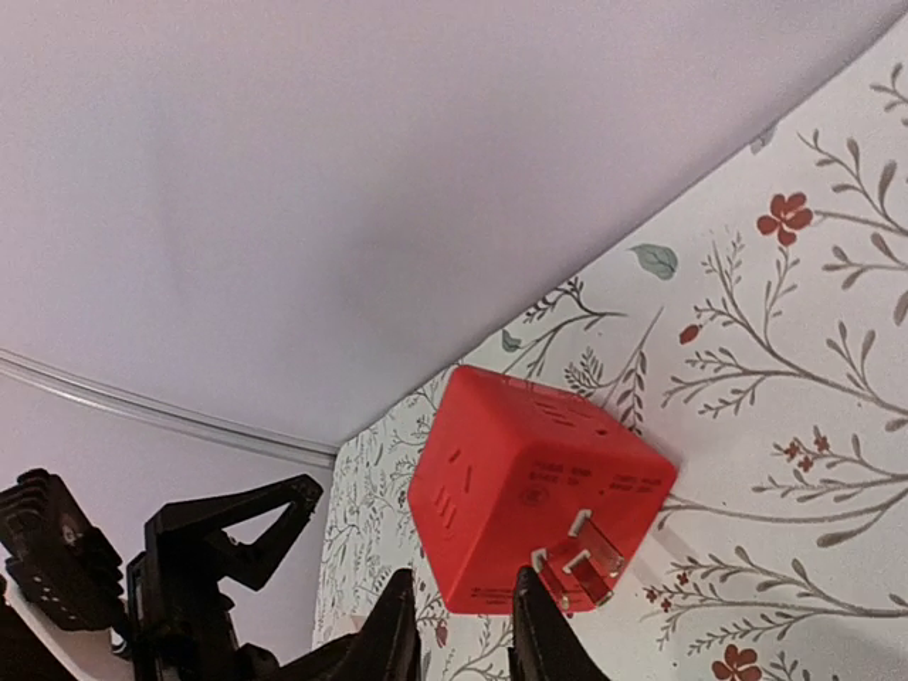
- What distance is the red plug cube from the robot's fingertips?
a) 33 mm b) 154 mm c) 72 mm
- a
